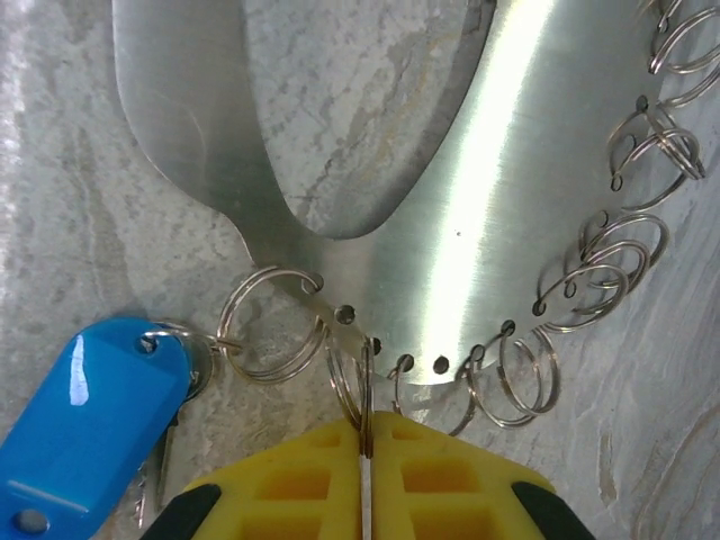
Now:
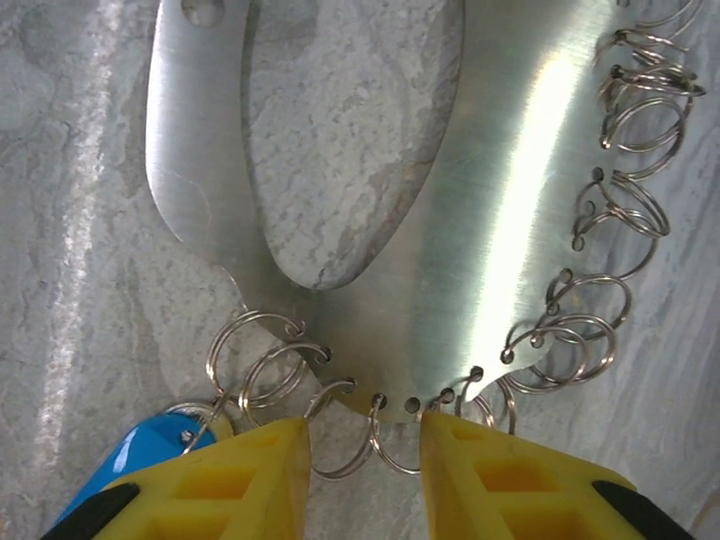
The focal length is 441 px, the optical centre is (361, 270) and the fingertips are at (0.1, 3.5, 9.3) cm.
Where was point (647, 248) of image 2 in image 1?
[677, 174]
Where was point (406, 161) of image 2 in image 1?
[432, 32]
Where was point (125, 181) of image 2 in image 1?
[69, 19]
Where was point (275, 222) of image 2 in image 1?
[272, 95]
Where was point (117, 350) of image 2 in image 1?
[68, 250]
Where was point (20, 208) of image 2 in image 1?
out of view
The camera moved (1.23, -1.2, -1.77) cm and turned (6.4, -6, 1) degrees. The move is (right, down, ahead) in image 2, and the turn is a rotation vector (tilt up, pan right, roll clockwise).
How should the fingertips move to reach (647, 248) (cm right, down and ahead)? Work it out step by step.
In image 1: (677, 174)
Lens distortion: small
Without the rotation = (677, 174) rotated by (-6.4, 6, -1) degrees = (744, 212)
Parallax in x = 744 − 647 = 97 px
Pixels from centre = 744 − 361 = 383 px
Depth = (focal length × move right − pixels from centre × move ahead) / parallax = (441 × 1.23 − 383 × (-1.77)) / 97 = (542.43 − (-677.91)) / 97 = 1220.34 / 97 = 12.6 cm
Right of the camera = (x − centre x) × depth / focal length = (647 − 361) × 12.6 / 441 = 8.2 cm
Down from the camera = (y − centre y) × depth / focal length = (248 − 270) × 12.6 / 441 = -0.6 cm
Offset = (right, down, depth) − fingertips = (8.2, -0.6, 12.6) − (0.1, 3.5, 9.3) = (8.1, -4.1, 3.3) cm
Between the fingers? no
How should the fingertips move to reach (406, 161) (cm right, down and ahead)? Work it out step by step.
In image 1: (432, 32)
Lens distortion: small
Without the rotation = (432, 32) rotated by (-6.4, 6, -1) degrees = (472, 86)
Parallax in y = 86 − 161 = -75 px
Pixels from centre = 86 − 270 = -184 px
Depth = (focal length × move down − pixels from centre × move ahead) / parallax = (441 × (-1.2) − (-184) × (-1.77)) / (-75) = (-529.2 − 325.68) / (-75) = -854.88 / (-75) = 11.4 cm
Right of the camera = (x − centre x) × depth / focal length = (406 − 361) × 11.4 / 441 = 1.2 cm
Down from the camera = (y − centre y) × depth / focal length = (161 − 270) × 11.4 / 441 = -2.8 cm
Offset = (right, down, depth) − fingertips = (1.2, -2.8, 11.4) − (0.1, 3.5, 9.3) = (1.1, -6.3, 2.1) cm
Between the fingers? no
